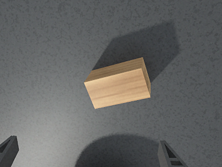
<question>Do you think the block at 118,83 or point 116,111 is closer to the camera?
Options: point 116,111 | the block at 118,83</question>
<answer>the block at 118,83</answer>
<question>Who is nearer to the camera, point 5,125 or point 59,5?
Options: point 59,5 | point 5,125</question>
<answer>point 59,5</answer>
<question>dist point 122,0 to the block at 118,83?
Options: 7.0 cm | 4.4 cm | 2.8 cm</question>
<answer>7.0 cm</answer>
<question>How much further from the lens than point 122,0 is point 177,116?
Options: 7.5 cm | 4.0 cm</question>
<answer>4.0 cm</answer>
<question>For point 58,35 and point 149,133, which is farther from the camera?
Options: point 149,133 | point 58,35</question>
<answer>point 149,133</answer>
<question>What's the length of the vector from point 58,35 to point 116,111?
Options: 4.8 cm | 19.7 cm | 2.4 cm | 9.7 cm</question>
<answer>9.7 cm</answer>
